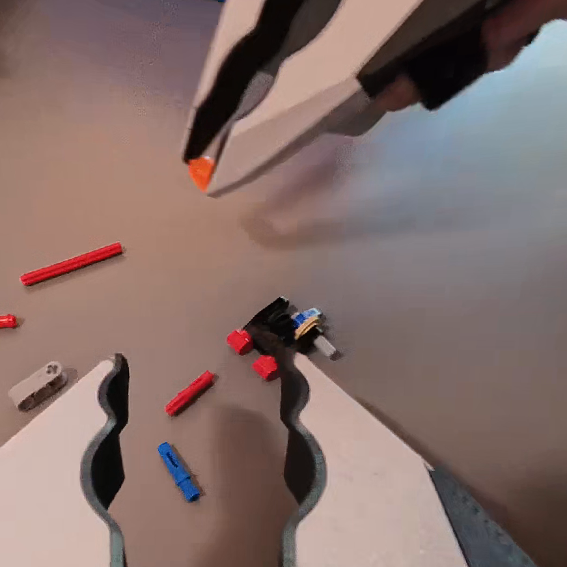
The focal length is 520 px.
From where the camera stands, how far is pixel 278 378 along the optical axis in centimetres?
21.0

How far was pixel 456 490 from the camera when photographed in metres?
0.087

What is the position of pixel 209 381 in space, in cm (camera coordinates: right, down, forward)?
(-3.0, 4.0, 20.1)

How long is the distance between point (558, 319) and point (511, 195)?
0.076 metres

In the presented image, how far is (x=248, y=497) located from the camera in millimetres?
174

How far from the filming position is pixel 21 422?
185 millimetres

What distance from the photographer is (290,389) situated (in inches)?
4.93

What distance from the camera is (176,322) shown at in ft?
0.736

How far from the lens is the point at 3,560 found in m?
0.062

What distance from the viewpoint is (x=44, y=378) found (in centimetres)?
19.0

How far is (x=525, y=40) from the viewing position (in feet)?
0.773

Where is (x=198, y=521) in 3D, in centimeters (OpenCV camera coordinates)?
(-3.0, 8.3, 16.7)

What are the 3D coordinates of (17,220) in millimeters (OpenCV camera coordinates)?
(-133, -29, 258)
